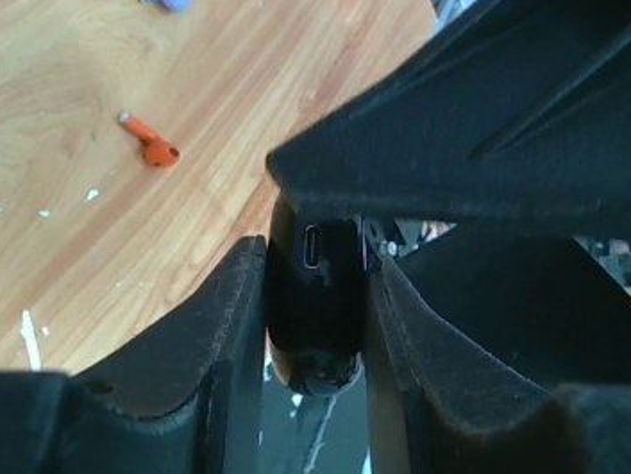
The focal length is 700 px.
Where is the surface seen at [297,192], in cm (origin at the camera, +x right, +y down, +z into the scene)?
(-0.3, -0.8, 11.8)

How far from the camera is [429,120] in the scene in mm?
121

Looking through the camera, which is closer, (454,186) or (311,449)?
(454,186)

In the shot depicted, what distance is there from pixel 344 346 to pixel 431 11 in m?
0.620

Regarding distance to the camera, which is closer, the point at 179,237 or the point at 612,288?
the point at 612,288

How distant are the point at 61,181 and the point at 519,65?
216 millimetres

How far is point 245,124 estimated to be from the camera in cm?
40.0

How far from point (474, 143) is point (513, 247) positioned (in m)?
0.080

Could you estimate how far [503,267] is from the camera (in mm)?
188

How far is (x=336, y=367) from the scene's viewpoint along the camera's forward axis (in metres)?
0.136

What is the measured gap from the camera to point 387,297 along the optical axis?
11.2cm

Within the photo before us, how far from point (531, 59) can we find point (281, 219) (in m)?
0.055

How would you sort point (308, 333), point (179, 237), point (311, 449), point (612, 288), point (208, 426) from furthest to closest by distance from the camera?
1. point (311, 449)
2. point (179, 237)
3. point (612, 288)
4. point (308, 333)
5. point (208, 426)

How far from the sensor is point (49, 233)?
0.917ft

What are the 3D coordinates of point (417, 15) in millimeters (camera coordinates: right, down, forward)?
(98, -213, 654)

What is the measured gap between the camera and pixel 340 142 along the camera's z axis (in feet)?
0.399

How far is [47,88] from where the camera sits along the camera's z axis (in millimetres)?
285

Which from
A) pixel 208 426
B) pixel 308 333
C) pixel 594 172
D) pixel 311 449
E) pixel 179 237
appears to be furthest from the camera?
pixel 311 449

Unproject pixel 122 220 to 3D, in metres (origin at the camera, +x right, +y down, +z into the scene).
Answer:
(-0.086, -0.008, 0.313)

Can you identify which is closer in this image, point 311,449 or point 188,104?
point 188,104

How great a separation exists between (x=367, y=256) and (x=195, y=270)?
226mm

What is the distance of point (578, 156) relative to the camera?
4.47 inches

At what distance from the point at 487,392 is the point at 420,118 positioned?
0.059m
